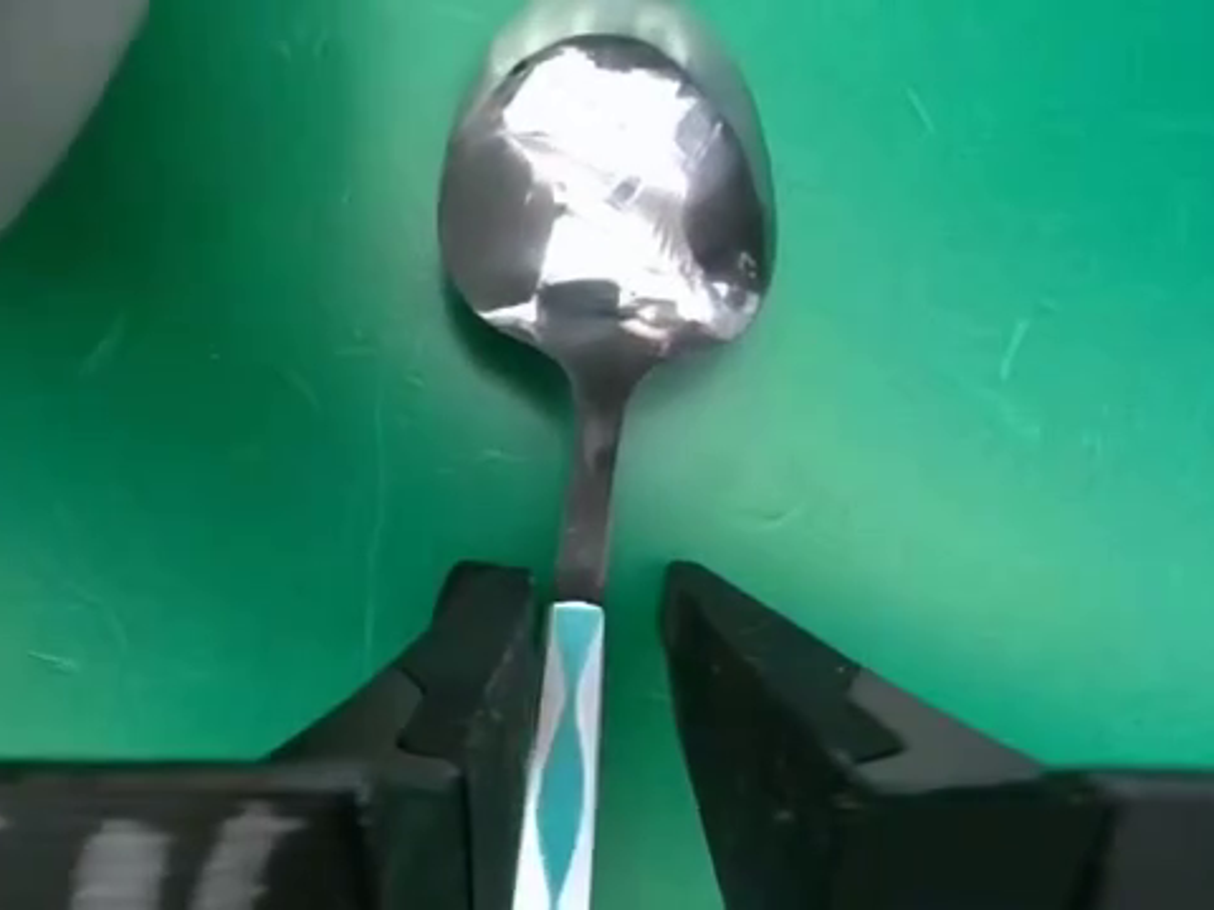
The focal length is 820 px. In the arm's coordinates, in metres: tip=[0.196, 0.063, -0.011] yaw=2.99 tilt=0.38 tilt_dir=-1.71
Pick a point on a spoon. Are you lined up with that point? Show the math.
Spoon: pixel (605, 188)
Where the gripper would land: (605, 597)
Gap right in the picture ≈ -0.002 m
Gap up in the picture ≈ 0.050 m
Picture right, in the arm's axes = (cos(yaw), sin(yaw)) = (cos(2.99), sin(2.99)) = (-0.989, 0.151)
Picture up, in the arm's axes = (-sin(yaw), cos(yaw)) = (-0.151, -0.989)
Move = gap right · picture right + gap up · picture up = -0.002 · (-0.989, 0.151) + 0.050 · (-0.151, -0.989) = (-0.006, -0.050) m
Goal = tip + move = (0.196, 0.063) + (-0.006, -0.050) = (0.190, 0.013) m
Distance to move = √((-0.006)² + (-0.050)²) = 0.050 m
Lined up (within 0.02 m)? 0.050 ≥ 0.02, so no
